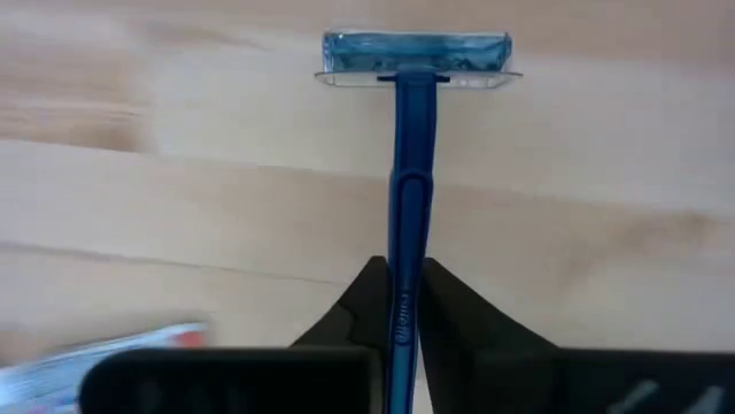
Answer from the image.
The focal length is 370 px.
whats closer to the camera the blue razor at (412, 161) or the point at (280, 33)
blue razor at (412, 161)
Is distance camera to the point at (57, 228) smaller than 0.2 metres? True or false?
True
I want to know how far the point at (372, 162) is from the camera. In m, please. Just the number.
0.128
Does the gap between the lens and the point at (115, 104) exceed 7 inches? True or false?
False
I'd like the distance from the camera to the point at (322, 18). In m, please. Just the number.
0.115
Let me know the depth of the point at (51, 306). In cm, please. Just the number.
16.3
